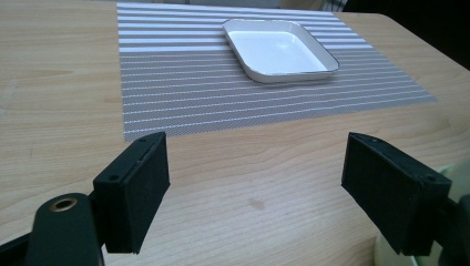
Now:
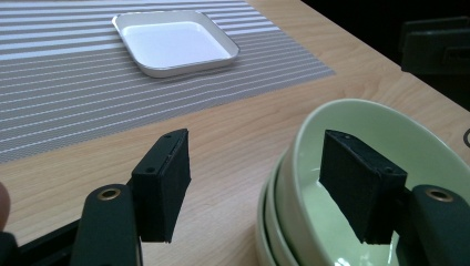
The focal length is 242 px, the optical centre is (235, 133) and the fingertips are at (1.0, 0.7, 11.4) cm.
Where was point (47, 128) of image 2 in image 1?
[166, 115]
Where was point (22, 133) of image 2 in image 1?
[145, 118]
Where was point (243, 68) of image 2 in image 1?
[339, 83]
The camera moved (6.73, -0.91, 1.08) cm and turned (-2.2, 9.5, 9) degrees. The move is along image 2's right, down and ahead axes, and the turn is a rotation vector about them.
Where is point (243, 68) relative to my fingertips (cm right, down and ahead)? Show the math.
In image 1: (339, 83)
Lens distortion: small
Corrected for the turn = (339, 83) rotated by (2.2, -9.5, -9) degrees = (286, 64)
Shift in x = 286 − 243 = 43 px
Pixels from centre = 286 − 235 = 51 px
Depth = (focal length × move right − pixels from centre × move ahead) ÷ shift = (242 × 6.73 − 51 × 1.08) ÷ 43 = (1628.66 − 55.08) ÷ 43 = 1573.58 ÷ 43 = 36.6 cm
Right of the camera = (x − centre x) × depth ÷ focal length = (243 − 235) × 36.6 ÷ 242 = 1.2 cm
Down from the camera = (y − centre y) × depth ÷ focal length = (68 − 133) × 36.6 ÷ 242 = -9.8 cm
Offset = (right, down, depth) − fingertips = (1.2, -9.8, 36.6) − (1.0, 0.7, 11.4) = (0.2, -10.5, 25.2) cm
Would closing now pinch that exact spot? no
